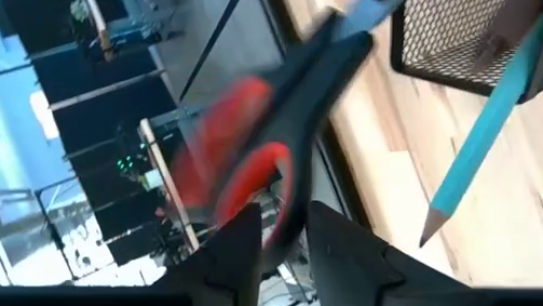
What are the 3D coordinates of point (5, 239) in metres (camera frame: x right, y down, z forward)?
(-2.065, 0.671, 2.579)

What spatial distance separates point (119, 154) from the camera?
2783mm

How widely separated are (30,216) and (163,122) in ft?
4.213

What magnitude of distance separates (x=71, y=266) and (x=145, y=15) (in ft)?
6.944

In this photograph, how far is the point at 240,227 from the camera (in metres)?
0.085

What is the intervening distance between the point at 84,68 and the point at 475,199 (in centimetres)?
316.3

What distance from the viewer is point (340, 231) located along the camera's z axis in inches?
3.24

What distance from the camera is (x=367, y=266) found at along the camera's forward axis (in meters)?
0.066

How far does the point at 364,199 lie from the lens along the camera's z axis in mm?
384

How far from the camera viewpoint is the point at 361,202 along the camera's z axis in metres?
0.390

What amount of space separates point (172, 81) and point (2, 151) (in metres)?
1.443

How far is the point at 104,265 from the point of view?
9.033 feet

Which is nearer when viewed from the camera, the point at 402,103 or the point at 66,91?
the point at 402,103

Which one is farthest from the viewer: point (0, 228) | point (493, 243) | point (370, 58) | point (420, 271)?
point (0, 228)

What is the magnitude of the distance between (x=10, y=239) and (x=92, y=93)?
51.54 inches

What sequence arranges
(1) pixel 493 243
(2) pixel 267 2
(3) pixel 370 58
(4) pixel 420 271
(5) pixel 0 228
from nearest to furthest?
1. (4) pixel 420 271
2. (1) pixel 493 243
3. (3) pixel 370 58
4. (2) pixel 267 2
5. (5) pixel 0 228

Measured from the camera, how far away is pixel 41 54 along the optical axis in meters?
2.733

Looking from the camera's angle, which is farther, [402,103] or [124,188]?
[124,188]

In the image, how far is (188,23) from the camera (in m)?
2.887

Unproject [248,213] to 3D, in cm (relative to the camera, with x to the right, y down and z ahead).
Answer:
(-0.6, 1.6, 9.5)

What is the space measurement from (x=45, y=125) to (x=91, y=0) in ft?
3.496

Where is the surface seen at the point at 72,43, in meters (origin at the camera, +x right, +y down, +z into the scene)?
(-1.647, -0.903, 2.810)
